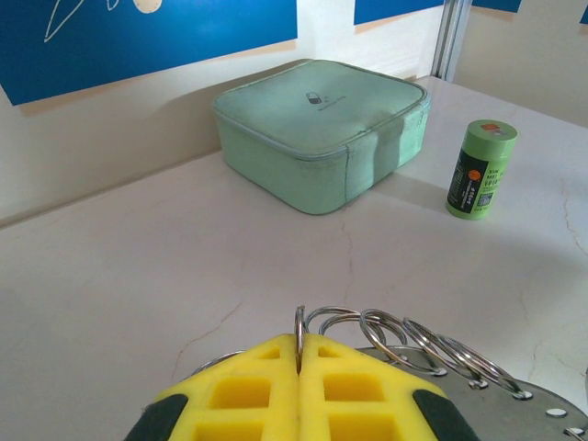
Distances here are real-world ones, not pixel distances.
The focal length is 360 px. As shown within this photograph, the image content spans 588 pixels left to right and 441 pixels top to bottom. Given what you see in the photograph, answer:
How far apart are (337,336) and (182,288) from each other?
164 millimetres

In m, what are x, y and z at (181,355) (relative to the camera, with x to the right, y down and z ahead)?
(-0.099, 0.118, 0.315)

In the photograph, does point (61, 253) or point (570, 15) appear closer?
point (61, 253)

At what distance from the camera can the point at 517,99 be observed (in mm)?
743

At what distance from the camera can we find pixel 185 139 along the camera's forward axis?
22.67 inches

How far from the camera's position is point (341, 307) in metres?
0.345

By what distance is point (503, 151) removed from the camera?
14.60 inches

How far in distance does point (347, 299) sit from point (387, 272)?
5.6cm

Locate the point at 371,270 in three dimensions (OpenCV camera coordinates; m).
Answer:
(0.081, 0.053, 0.380)

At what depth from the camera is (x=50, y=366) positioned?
12.24 inches

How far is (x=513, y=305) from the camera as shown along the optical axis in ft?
1.116

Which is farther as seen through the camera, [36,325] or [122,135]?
[122,135]

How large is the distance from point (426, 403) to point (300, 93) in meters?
0.507

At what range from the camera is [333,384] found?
7.2 cm

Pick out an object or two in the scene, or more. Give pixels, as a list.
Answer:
- keyring (432, 354)

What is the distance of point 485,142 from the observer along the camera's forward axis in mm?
370

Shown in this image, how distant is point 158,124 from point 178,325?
1.078 ft

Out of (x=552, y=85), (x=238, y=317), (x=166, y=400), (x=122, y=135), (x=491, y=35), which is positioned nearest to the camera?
(x=166, y=400)
